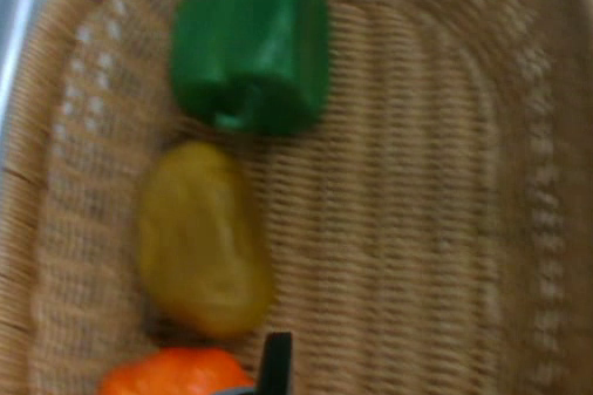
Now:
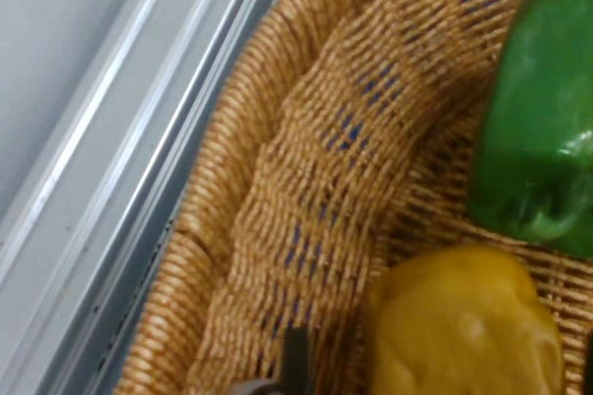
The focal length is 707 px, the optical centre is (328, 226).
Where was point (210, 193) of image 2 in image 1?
[18, 147]
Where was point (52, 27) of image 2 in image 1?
out of view
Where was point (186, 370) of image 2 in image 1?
[32, 249]
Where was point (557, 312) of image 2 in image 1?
[275, 170]
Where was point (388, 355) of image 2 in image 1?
[140, 217]
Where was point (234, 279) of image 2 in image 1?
[56, 193]
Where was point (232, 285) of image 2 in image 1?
[55, 197]
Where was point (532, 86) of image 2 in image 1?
[190, 40]
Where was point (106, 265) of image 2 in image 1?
hidden
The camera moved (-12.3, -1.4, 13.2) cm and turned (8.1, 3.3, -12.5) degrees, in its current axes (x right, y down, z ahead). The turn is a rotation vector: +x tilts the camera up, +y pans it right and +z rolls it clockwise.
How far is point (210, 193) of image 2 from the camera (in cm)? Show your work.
Match in image 1: (18, 147)
Lens distortion: small
With the camera's turn undone = (18, 147) rotated by (-8.1, -3.3, 12.5) degrees = (-13, 175)
Shift in x = -13 - 210 = -223 px
Pixels from centre = -13 - 328 = -341 px
Depth = (focal length * move right - pixels from centre * move ahead) / shift = (707 * (-12.3) - (-341) * 13.2) / (-223) = (-8696.1 - (-4501.2)) / (-223) = -4194.9 / (-223) = 18.8 cm
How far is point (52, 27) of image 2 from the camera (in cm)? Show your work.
Match in image 1: out of view, so can't triangulate
Estimated depth ~ 35.0 cm
